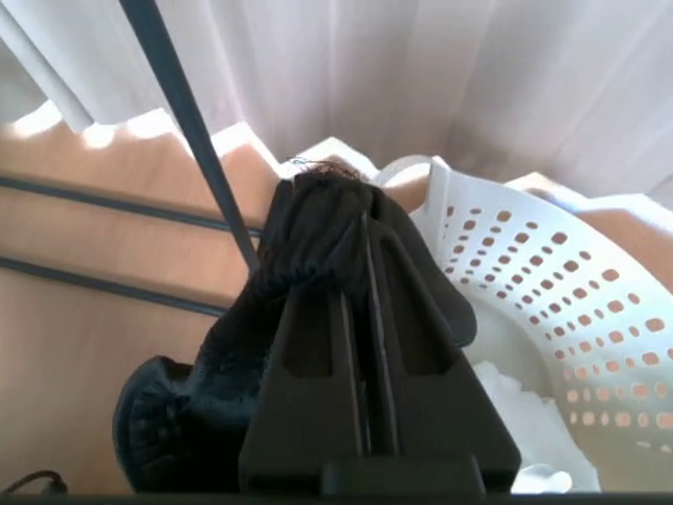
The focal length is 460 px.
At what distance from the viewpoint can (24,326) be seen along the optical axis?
0.789 m

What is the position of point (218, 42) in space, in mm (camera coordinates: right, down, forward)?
(-185, -326, 698)

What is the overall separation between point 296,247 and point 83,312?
33.34 inches

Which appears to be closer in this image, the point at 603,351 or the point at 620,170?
the point at 603,351

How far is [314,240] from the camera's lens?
0.093 m

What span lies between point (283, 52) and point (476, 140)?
33.6 centimetres

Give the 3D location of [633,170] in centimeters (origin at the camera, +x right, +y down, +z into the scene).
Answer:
(46.6, -12.9, 73.2)

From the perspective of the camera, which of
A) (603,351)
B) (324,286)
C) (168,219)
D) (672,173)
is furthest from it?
(168,219)

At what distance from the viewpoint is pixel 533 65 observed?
0.584 m

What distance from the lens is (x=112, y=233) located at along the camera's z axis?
0.864 m

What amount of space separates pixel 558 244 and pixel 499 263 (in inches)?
4.01

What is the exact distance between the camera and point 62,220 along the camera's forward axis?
2.868 ft

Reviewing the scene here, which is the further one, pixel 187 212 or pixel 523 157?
pixel 187 212

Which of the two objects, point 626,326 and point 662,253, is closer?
point 626,326

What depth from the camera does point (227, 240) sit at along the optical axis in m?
0.861

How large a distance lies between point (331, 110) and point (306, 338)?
72.0 centimetres

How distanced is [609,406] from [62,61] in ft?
3.229

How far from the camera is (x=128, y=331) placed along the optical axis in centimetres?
78.8

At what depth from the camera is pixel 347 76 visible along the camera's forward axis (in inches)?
26.54

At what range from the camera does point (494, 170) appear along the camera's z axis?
80.6cm

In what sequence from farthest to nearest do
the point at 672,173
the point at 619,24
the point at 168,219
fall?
the point at 168,219 → the point at 672,173 → the point at 619,24

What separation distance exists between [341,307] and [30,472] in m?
0.853

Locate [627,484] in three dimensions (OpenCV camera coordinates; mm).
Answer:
(322, 258, 514)
